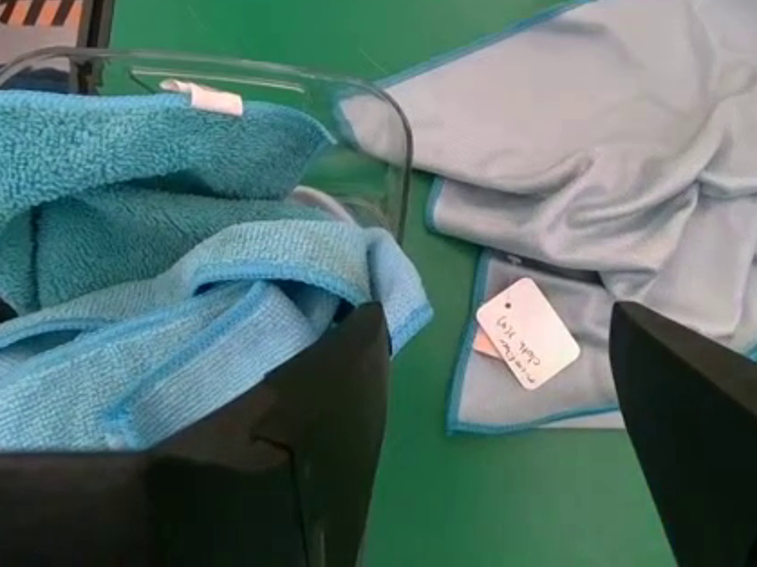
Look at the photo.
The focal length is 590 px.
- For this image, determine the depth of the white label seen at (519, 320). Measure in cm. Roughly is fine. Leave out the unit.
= 30
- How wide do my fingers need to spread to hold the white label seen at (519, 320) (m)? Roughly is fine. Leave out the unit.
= 0.04
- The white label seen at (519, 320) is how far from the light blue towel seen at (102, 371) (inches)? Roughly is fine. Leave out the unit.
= 7
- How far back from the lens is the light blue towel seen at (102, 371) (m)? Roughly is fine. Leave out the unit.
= 0.20
